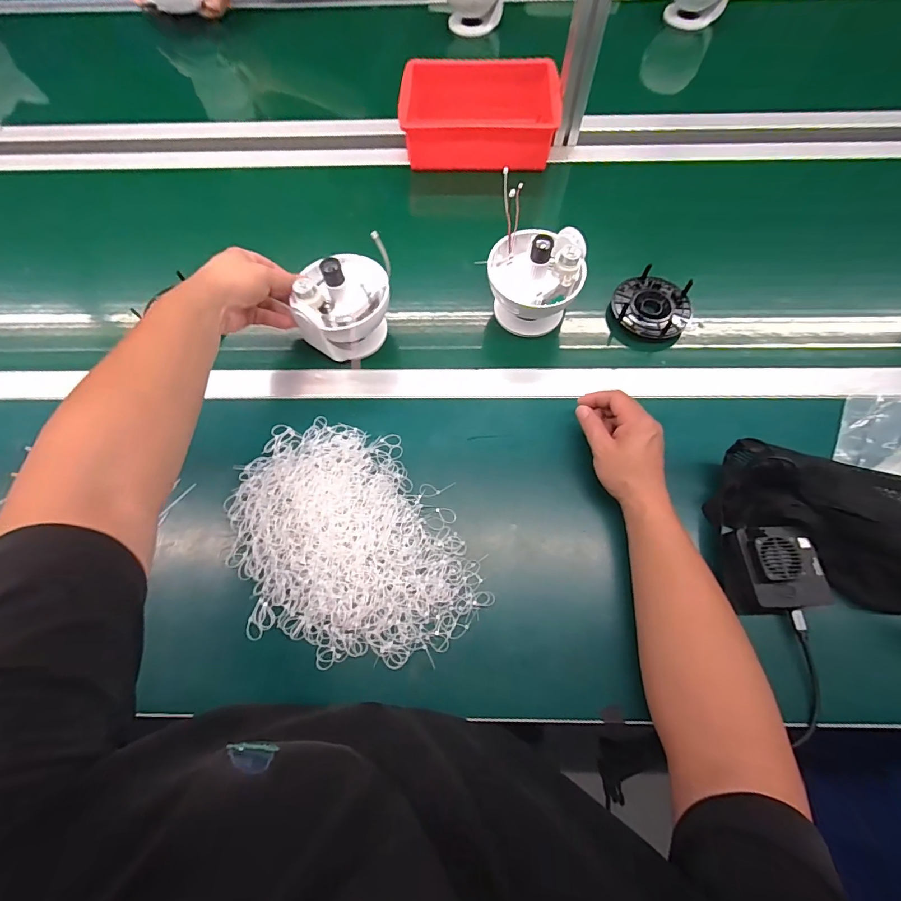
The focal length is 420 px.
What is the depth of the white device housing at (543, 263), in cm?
54.1
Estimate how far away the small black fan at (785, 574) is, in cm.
40.9
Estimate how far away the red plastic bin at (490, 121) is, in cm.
68.2
